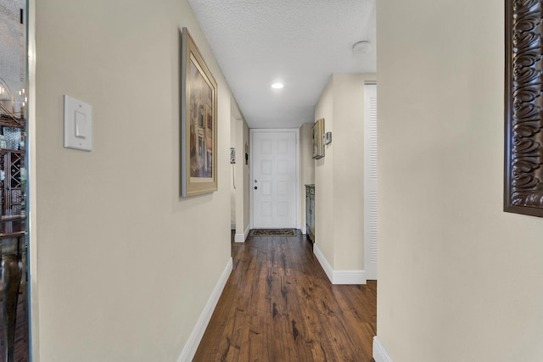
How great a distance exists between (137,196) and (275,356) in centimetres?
130

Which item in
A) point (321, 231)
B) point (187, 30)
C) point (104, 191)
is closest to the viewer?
point (104, 191)

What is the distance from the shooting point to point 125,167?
3.05 feet

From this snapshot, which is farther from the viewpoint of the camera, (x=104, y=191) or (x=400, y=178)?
(x=400, y=178)

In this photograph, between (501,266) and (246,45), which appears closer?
(501,266)

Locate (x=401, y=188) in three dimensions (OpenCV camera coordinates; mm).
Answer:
(626, 37, 1276)

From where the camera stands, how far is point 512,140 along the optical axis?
657mm

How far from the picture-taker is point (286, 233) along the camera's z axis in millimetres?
5145

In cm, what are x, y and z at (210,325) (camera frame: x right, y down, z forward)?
(-45, 107, 197)

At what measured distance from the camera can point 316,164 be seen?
405 centimetres

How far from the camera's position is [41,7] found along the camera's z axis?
1.88 feet

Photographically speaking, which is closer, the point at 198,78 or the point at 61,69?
the point at 61,69

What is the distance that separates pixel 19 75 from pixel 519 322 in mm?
1238

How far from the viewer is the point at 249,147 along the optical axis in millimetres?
5602

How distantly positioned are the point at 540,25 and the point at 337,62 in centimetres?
204

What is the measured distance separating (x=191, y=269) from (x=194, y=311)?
0.30m

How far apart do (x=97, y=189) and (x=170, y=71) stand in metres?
0.81

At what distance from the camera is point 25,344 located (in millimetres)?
523

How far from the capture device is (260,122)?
5039 millimetres

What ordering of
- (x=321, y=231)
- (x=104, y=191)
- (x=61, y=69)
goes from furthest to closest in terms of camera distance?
(x=321, y=231) > (x=104, y=191) > (x=61, y=69)

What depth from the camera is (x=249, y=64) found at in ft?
8.18

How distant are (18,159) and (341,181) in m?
2.58

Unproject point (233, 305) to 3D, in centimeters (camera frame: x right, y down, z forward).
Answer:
(-32, 107, 228)
